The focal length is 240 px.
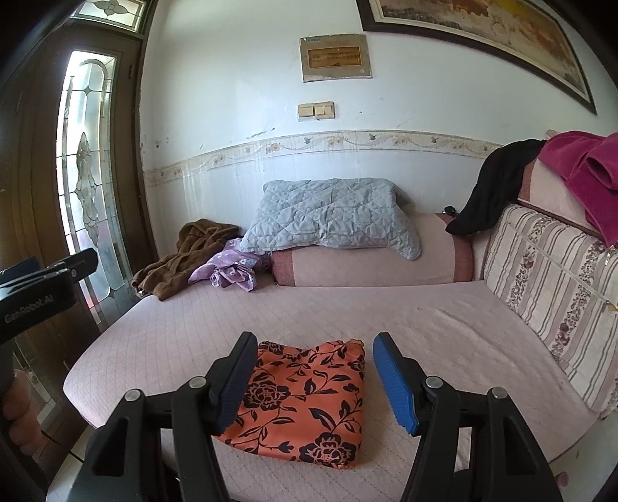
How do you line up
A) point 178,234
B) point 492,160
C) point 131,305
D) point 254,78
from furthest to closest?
point 178,234
point 131,305
point 254,78
point 492,160

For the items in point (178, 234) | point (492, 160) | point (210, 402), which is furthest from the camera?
point (178, 234)

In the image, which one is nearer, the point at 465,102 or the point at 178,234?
the point at 465,102

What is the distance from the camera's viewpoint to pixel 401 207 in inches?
40.64

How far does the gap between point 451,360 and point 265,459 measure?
0.440 m

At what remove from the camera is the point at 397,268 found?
0.820 m

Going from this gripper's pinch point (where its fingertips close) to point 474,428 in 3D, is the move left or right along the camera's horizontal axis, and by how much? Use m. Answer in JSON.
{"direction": "right", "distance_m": 0.061}

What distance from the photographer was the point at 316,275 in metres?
0.877

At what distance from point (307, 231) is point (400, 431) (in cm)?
65.2

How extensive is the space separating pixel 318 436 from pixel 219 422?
0.953 feet

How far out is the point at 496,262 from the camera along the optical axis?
67.5 cm

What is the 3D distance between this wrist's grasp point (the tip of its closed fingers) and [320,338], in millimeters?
472

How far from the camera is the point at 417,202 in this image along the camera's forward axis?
1.015 m

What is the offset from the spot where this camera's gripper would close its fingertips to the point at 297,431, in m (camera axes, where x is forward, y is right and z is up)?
(0.161, -0.024, -0.196)

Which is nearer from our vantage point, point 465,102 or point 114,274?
point 465,102

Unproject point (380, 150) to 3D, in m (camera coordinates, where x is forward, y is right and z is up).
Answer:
(0.951, 0.307, 0.554)

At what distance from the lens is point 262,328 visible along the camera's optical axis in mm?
633

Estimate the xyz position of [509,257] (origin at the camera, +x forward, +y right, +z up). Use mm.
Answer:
(592, 659, 48)

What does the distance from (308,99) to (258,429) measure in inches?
47.61

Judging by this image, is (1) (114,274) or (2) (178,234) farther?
(2) (178,234)

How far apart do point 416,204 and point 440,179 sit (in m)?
0.182

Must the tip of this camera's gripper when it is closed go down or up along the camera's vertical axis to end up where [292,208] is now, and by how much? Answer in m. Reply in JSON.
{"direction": "up", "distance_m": 0.271}

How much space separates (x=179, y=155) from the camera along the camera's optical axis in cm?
108.2

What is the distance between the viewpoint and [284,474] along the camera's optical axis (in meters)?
0.262

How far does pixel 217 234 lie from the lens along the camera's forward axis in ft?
3.541

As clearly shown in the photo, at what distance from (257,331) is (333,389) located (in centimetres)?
32.2

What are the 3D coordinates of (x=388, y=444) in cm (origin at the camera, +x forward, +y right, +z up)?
(29.7, 12.3, -28.1)
